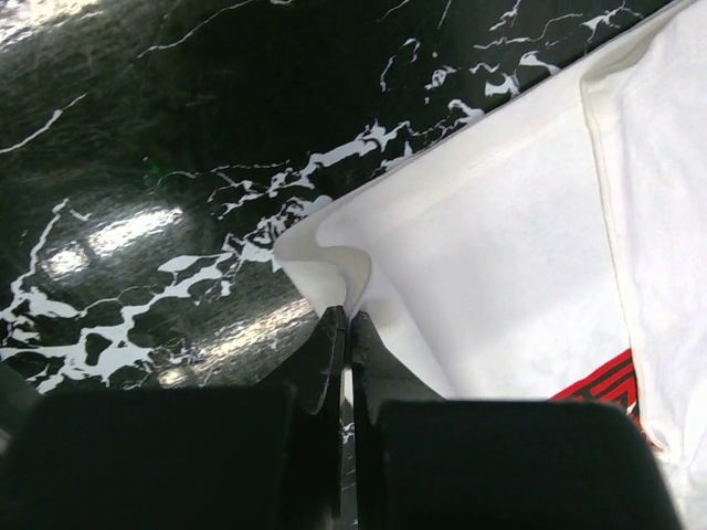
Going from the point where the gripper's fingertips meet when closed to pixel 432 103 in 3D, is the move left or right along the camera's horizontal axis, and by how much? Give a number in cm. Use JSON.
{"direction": "right", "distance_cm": 3.5}

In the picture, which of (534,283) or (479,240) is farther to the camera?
(534,283)

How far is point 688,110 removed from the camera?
0.225 m

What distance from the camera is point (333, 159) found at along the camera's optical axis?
7.20 inches

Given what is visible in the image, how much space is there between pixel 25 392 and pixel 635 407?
0.424 m

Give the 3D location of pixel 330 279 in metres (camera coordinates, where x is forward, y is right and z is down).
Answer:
(0.200, -0.011, 0.005)

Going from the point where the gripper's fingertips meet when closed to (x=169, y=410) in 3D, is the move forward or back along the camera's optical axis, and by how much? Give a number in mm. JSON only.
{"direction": "back", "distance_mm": 116}

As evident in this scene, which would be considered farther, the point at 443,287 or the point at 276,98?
the point at 443,287

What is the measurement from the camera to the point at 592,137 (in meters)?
0.217

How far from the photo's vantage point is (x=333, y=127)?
17.7 cm

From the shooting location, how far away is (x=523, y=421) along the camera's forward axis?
3.3cm

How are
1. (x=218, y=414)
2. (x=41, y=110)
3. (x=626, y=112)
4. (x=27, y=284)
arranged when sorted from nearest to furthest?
(x=218, y=414) → (x=41, y=110) → (x=27, y=284) → (x=626, y=112)

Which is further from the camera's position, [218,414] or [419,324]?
[419,324]

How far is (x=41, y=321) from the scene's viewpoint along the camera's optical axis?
17.6 centimetres

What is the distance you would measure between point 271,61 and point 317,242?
0.076 meters

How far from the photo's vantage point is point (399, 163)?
19.3 centimetres

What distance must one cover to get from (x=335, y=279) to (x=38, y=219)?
118 millimetres

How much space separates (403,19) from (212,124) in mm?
84

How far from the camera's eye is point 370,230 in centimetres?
20.2

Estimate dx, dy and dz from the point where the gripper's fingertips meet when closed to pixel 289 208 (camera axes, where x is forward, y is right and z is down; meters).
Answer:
(0.038, -0.026, -0.046)

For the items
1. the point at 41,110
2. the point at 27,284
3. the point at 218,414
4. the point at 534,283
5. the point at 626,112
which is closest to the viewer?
the point at 218,414

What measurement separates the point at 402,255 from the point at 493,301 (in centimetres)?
7.1

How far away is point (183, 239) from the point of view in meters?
0.178

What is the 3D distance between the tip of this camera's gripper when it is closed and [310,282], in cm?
5.8

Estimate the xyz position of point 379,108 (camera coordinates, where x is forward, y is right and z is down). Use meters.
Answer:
(0.179, 0.010, -0.067)

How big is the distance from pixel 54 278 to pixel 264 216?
3.39 inches

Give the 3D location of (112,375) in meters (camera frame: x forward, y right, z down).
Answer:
(0.197, -0.112, 0.049)
